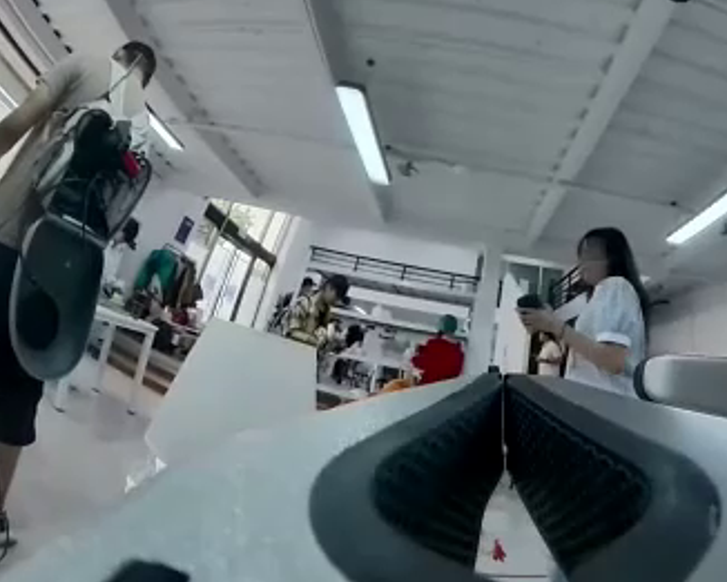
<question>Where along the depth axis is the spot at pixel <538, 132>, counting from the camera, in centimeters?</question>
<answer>I'd estimate 219.5 cm.</answer>
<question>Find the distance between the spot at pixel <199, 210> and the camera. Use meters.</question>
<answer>Close to 6.200 m.</answer>
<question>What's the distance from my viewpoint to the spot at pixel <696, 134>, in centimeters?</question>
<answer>About 145.7 cm from the camera.</answer>
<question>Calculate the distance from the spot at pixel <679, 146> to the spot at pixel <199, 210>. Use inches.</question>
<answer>Just about 277.5 in.</answer>
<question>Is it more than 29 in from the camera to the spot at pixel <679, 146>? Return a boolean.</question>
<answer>True</answer>
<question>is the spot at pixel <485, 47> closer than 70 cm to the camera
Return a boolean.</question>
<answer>False</answer>
